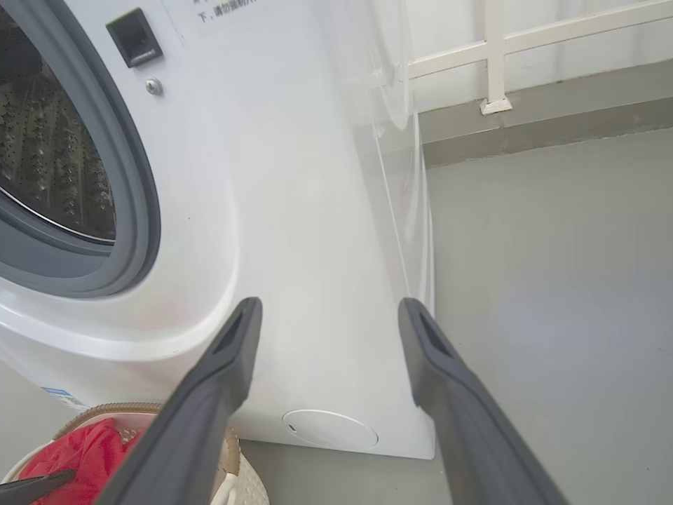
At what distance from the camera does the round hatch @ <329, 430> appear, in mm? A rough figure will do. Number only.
345
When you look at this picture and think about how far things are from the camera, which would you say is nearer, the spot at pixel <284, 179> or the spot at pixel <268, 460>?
spot at pixel <284, 179>
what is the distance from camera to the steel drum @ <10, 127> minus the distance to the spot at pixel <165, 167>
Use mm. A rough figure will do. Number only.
212
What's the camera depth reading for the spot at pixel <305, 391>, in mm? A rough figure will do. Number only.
297
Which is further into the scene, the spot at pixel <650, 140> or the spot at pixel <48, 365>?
spot at pixel <650, 140>
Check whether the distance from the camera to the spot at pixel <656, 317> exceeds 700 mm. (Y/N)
N
